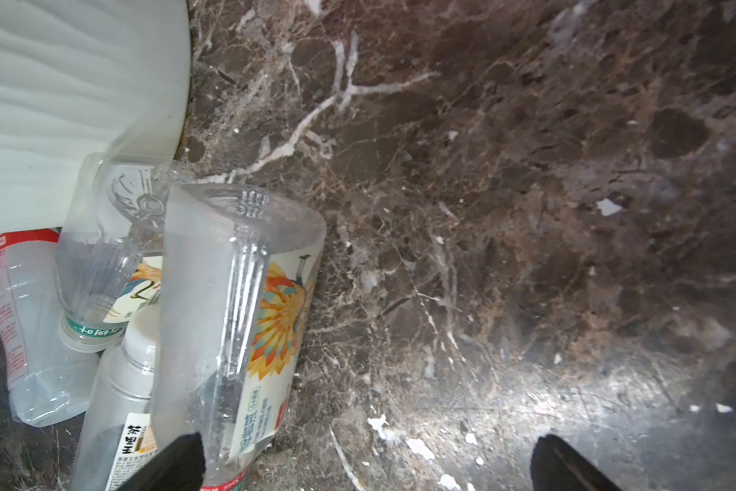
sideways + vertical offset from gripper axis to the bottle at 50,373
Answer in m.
0.232 m left, then 0.093 m down.
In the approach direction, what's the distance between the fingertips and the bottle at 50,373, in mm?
117 mm.
